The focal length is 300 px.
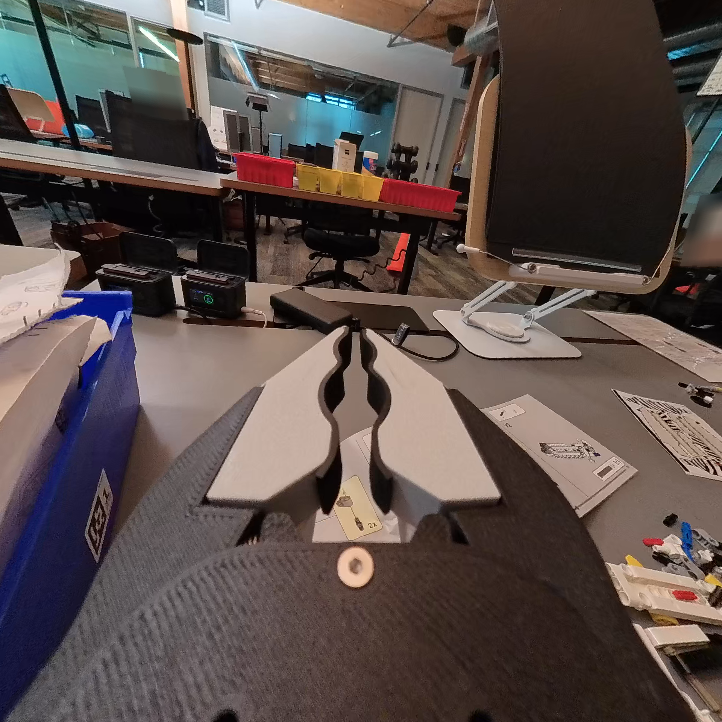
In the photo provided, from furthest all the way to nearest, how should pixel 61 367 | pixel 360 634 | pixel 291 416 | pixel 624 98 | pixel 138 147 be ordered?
1. pixel 138 147
2. pixel 624 98
3. pixel 61 367
4. pixel 291 416
5. pixel 360 634

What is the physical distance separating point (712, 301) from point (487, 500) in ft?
8.985

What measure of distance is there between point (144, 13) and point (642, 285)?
7501 millimetres

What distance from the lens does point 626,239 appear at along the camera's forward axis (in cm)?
40.3

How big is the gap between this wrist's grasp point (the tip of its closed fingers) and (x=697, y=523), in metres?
0.348

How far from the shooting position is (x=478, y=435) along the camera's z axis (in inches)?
3.14

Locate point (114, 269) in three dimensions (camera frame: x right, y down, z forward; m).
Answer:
(-0.313, -0.117, 0.385)

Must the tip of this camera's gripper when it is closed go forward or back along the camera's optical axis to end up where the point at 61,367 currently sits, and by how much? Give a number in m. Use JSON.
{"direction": "back", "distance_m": 0.032}

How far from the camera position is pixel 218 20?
16.392 ft

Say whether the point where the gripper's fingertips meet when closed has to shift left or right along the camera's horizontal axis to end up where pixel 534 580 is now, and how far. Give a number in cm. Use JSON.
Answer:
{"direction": "right", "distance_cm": 2.8}

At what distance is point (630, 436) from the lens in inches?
13.83

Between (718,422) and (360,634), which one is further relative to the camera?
(718,422)

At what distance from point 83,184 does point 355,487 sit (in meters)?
1.871

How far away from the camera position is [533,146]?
35.6 cm

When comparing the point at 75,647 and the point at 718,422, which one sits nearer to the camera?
the point at 75,647

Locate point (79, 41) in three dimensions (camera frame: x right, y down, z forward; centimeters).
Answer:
(-397.7, -451.9, 428.0)

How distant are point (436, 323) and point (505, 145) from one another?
266mm

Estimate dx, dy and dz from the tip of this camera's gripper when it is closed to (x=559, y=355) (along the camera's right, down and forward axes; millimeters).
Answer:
(327, 5, 346)

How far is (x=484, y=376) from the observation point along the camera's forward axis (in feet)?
1.353

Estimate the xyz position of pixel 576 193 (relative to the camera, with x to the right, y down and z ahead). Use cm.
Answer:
(26.9, -20.9, 37.7)

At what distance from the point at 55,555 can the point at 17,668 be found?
3.3 cm

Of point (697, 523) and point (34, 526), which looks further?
point (697, 523)

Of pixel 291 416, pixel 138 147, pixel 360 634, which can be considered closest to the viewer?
pixel 360 634

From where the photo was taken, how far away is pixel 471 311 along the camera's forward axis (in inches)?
20.49

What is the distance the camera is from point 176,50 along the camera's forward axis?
4.752 m

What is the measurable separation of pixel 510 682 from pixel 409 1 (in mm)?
7541

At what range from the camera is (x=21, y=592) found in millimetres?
87
